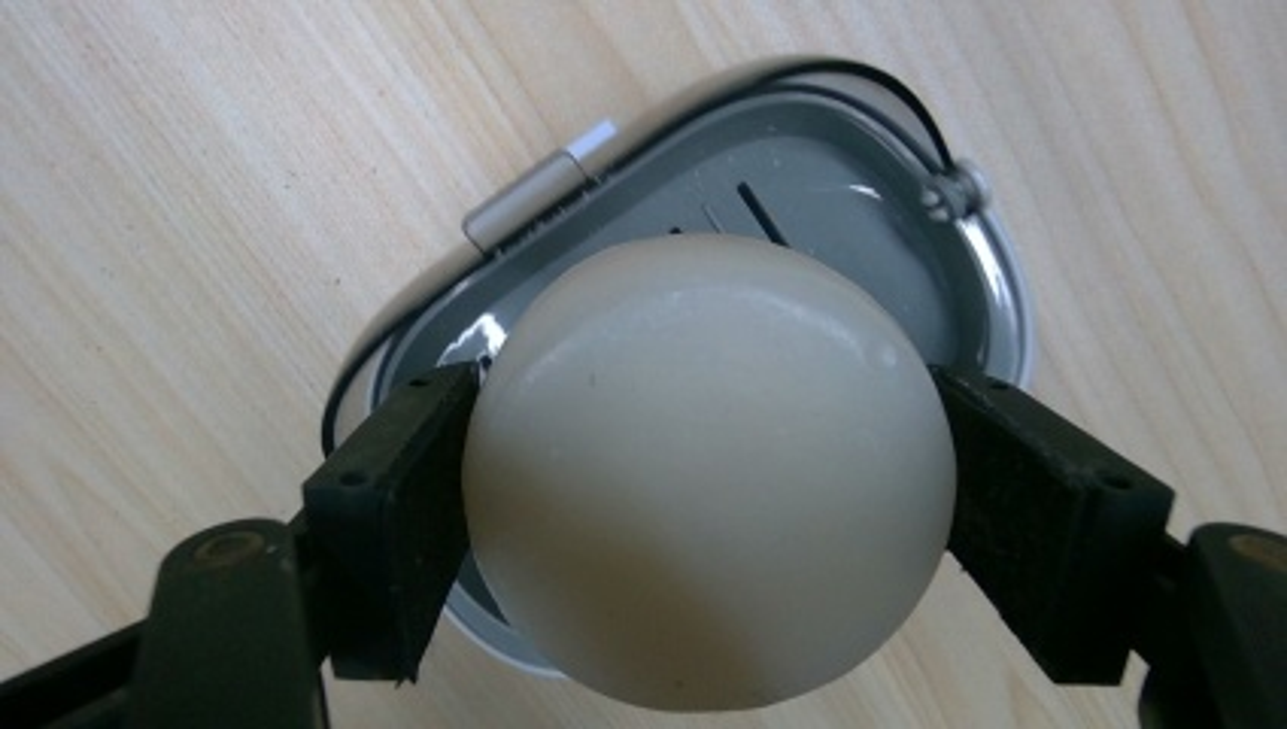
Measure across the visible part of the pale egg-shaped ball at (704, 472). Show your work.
True span ≈ 6.2 cm
Opposite edges: (465, 472), (954, 472)
Span in pixels = 954 - 465 = 489 px
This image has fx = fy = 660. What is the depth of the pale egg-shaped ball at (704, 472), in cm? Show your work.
Depth = focal length * true span / span in pixels = 660 * 6.2 / 489 = 8.4 cm
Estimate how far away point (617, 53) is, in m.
0.154
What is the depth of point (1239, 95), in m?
0.154
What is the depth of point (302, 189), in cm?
16.2
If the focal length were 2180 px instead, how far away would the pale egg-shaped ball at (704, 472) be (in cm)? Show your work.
Depth = focal length * true span / span in pixels = 2180 * 6.2 / 489 = 27.6 cm
